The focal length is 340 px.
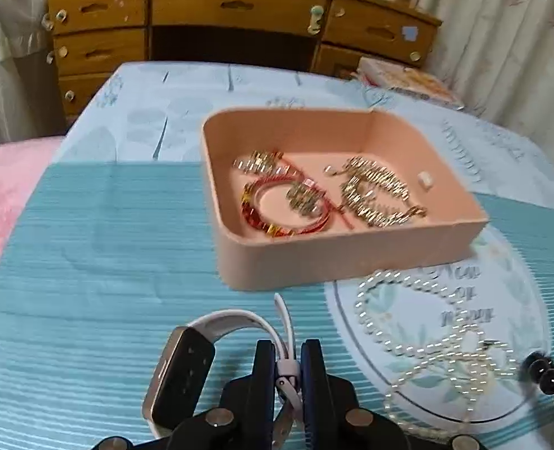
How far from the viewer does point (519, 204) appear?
0.318 metres

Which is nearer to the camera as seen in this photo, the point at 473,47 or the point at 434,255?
the point at 434,255

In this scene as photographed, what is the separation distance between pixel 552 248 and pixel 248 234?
1.040ft

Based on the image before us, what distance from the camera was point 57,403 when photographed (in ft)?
0.426

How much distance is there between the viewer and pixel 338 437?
0.225 feet

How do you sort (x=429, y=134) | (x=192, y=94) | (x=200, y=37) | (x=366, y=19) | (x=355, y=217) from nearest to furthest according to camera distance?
(x=355, y=217) → (x=192, y=94) → (x=429, y=134) → (x=366, y=19) → (x=200, y=37)

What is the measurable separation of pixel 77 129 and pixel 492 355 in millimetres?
388

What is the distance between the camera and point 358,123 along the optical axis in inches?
10.95

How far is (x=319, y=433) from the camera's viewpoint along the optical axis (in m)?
0.069

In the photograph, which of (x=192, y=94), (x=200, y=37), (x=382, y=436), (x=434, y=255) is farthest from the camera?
(x=200, y=37)

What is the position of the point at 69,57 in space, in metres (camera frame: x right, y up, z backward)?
(-0.647, 0.551, -0.849)

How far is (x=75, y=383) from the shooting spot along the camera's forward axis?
139 mm

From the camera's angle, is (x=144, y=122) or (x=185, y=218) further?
(x=144, y=122)

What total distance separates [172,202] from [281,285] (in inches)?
3.82

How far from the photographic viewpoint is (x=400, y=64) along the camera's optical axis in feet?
3.079

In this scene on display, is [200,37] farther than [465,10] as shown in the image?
Yes

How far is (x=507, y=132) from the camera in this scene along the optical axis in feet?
1.507

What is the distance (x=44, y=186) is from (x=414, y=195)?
0.986ft

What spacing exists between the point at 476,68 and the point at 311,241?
91.4cm

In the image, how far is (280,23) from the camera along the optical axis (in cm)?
85.2

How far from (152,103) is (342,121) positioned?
7.38 inches

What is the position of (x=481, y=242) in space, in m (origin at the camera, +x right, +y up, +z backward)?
(0.175, -0.010, -0.258)

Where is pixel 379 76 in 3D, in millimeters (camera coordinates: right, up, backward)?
(239, 358, -741)
